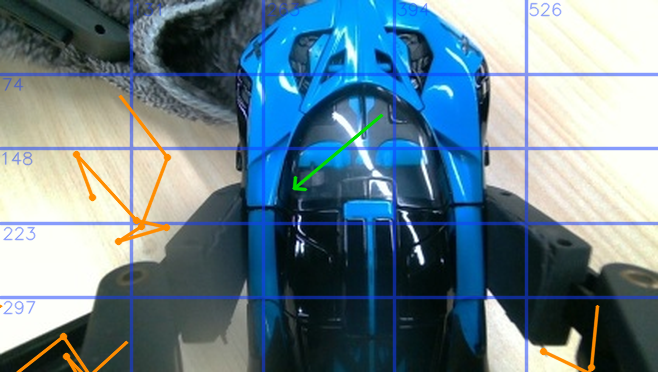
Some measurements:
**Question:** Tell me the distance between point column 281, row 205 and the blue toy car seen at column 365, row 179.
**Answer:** Approx. 2.0 centimetres.

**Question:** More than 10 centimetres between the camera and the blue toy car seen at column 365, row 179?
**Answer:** No.

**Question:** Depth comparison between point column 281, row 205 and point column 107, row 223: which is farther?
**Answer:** Point column 107, row 223.

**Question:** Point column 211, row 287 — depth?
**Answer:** Approx. 6.4 centimetres.

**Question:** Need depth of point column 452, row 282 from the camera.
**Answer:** Approx. 7.5 centimetres.

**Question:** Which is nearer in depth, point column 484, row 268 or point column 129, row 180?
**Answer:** Point column 484, row 268.

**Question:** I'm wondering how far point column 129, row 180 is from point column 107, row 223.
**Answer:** Approx. 2.0 centimetres.

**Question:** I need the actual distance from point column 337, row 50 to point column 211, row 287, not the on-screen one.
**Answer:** Approx. 6.0 centimetres.

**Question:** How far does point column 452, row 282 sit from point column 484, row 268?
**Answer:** Approx. 0.9 centimetres.

